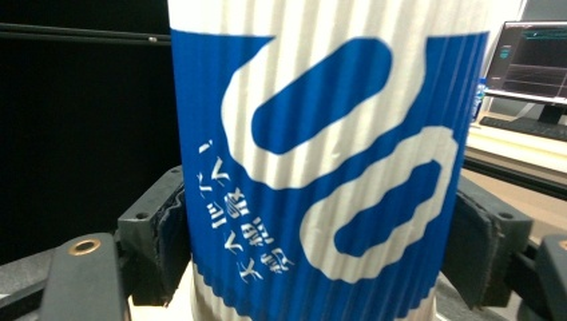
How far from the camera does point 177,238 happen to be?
0.239ft

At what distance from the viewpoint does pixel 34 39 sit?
0.914 m

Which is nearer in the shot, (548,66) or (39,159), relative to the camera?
(39,159)

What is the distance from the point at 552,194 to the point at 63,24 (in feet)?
5.356

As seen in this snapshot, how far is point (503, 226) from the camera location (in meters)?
0.061

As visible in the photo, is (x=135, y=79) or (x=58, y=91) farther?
(x=135, y=79)

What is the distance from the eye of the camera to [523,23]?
1388 mm

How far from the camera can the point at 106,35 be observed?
1.034 metres

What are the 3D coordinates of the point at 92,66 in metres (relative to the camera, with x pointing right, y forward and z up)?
(-0.685, 1.039, 0.339)

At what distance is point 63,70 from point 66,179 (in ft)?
1.344

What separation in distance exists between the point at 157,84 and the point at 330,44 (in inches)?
52.10

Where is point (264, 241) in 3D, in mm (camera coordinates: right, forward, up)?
(-4, 55, -16)

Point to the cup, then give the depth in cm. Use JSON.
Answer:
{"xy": [321, 166], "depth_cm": 4.9}

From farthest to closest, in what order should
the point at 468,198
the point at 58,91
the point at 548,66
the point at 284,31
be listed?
the point at 548,66 → the point at 58,91 → the point at 468,198 → the point at 284,31

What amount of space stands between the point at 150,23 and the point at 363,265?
4.310 feet

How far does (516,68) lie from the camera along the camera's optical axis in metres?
1.434

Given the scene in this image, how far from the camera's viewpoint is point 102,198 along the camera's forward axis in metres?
1.218

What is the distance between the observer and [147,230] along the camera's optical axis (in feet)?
0.207
